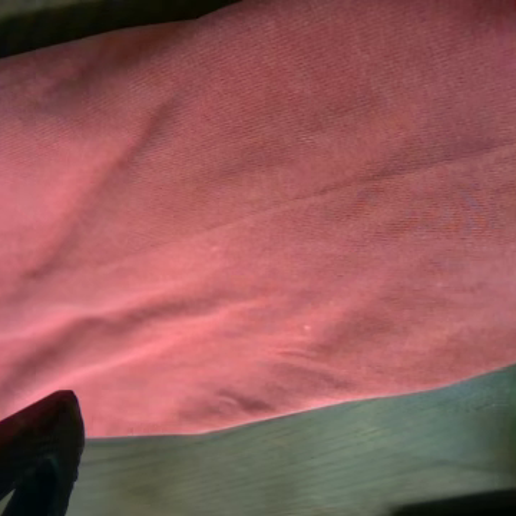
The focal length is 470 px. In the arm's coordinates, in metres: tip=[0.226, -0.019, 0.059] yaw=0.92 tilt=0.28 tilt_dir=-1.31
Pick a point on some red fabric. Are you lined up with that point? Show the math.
Red fabric: at (261, 212)
Going straight down, the gripper lands at: (343, 249)
Gap right in the picture ≈ -0.025 m
Gap up in the picture ≈ 0.011 m
Picture right, in the arm's axes = (cos(yaw), sin(yaw)) = (cos(0.92), sin(0.92)) = (0.606, 0.796)
Picture up, in the arm's axes = (-sin(yaw), cos(yaw)) = (-0.796, 0.606)
Move = gap right × picture right + gap up × picture up = -0.025 × (0.606, 0.796) + 0.011 × (-0.796, 0.606) = (-0.024, -0.013) m
New position = tip + move = (0.226, -0.019) + (-0.024, -0.013) = (0.202, -0.032) m
Distance to move = √((-0.024)² + (-0.013)²) = 0.027 m
Lined up (within 0.02 m)? 0.027 ≥ 0.02, so no
